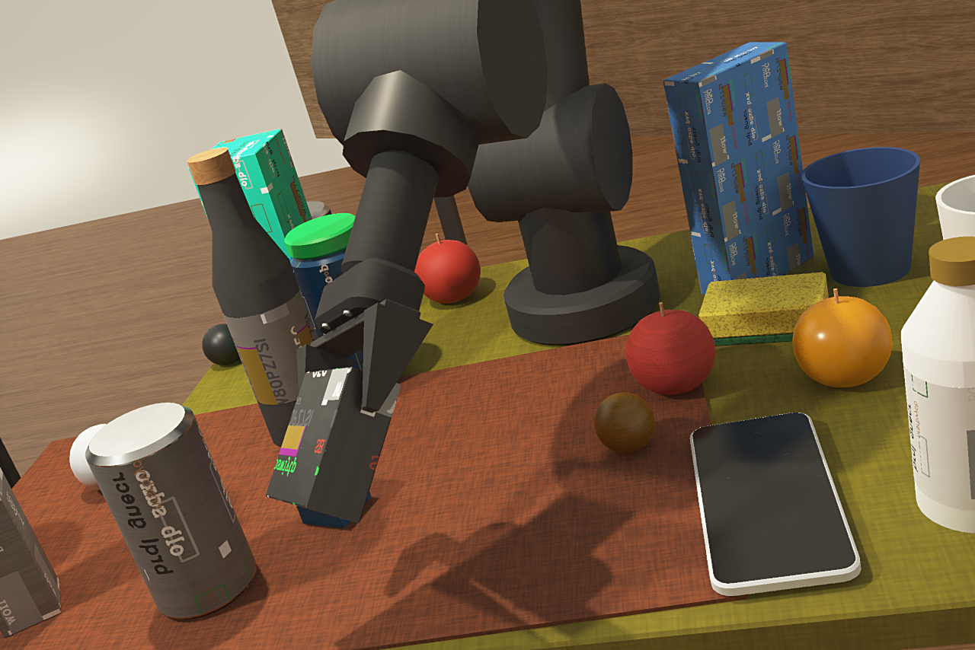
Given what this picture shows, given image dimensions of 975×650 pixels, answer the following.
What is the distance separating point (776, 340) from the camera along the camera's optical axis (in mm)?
785

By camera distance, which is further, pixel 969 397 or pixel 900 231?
pixel 900 231

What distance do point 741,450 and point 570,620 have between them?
163 mm

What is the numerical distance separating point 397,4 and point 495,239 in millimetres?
3296

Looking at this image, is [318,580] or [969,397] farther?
[318,580]

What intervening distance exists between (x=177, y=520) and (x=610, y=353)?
0.36m

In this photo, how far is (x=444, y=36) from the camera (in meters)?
0.58

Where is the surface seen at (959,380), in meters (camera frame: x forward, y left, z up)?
(0.516, -0.232, -0.027)

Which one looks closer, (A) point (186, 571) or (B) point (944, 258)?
(B) point (944, 258)

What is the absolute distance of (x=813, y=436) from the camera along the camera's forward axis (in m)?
0.65

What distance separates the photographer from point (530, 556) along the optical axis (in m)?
0.62

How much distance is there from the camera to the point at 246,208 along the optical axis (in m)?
0.76

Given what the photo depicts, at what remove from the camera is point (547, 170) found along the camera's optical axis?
81.1 centimetres

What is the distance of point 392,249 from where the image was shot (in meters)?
0.58

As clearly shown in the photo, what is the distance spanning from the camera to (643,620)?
1.823ft

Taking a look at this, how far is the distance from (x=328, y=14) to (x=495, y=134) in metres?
0.12

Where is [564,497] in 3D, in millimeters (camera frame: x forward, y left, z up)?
(669, -49, -110)
